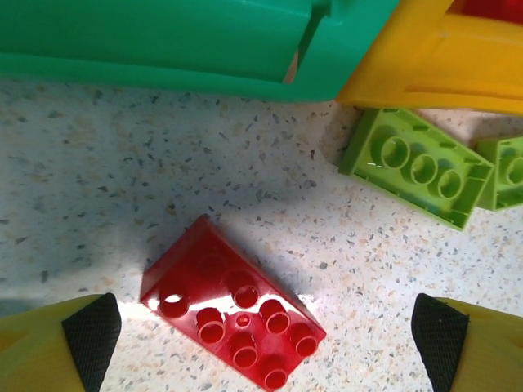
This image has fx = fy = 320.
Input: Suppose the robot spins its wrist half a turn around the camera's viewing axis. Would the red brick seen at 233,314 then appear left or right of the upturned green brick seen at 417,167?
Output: Right.
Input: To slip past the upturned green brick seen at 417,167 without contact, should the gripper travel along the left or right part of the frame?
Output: Left.
